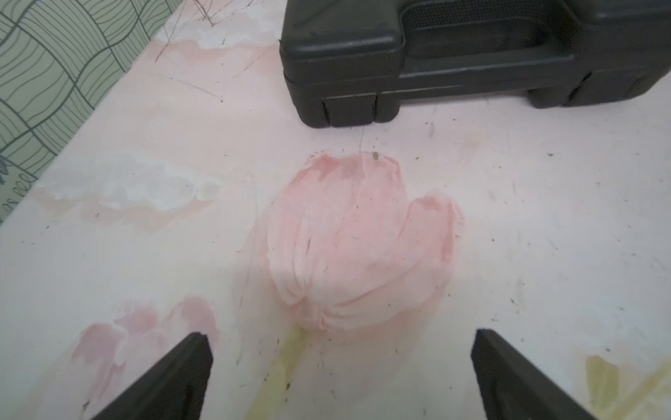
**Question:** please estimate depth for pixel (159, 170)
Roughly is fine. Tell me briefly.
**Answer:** Pixel (159, 170) sits about 21 centimetres away.

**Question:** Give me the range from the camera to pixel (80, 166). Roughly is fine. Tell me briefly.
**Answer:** Close to 22 centimetres.

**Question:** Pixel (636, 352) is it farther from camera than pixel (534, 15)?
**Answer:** no

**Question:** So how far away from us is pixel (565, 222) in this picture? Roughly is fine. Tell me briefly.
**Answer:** It's about 15 centimetres away.

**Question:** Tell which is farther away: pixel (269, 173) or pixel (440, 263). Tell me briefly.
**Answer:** I'd go with pixel (269, 173).

